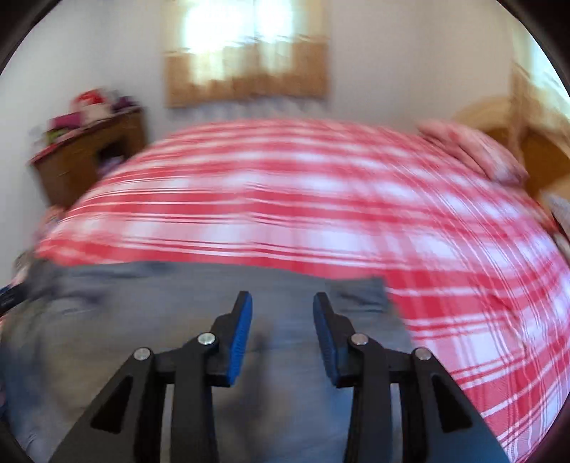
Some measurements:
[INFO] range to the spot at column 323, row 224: 304mm
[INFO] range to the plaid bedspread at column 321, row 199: 357mm
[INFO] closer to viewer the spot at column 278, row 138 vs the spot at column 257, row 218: The spot at column 257, row 218
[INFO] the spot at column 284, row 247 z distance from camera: 269mm
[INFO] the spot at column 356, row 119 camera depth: 1620mm
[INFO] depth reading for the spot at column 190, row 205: 350mm
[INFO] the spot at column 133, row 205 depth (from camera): 361mm
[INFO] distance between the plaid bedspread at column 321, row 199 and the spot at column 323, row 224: 71mm
